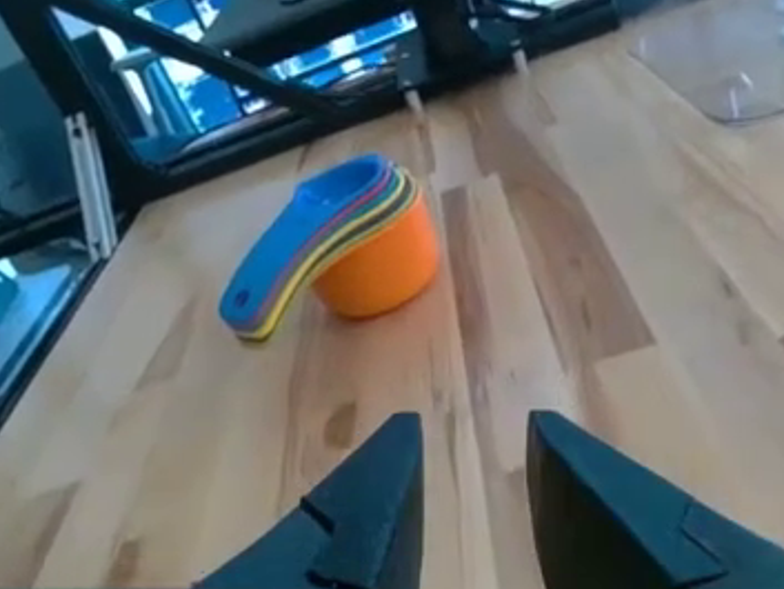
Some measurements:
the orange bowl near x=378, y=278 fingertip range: 12 inches.
